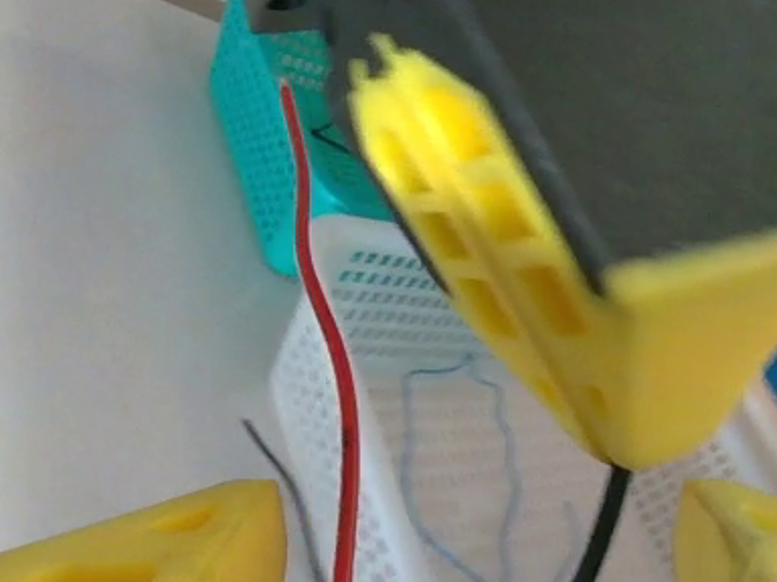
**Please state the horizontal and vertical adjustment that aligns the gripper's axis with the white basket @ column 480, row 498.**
right: 0.003 m / down: 0.305 m

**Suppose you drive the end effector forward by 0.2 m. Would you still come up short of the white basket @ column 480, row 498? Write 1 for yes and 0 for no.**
1

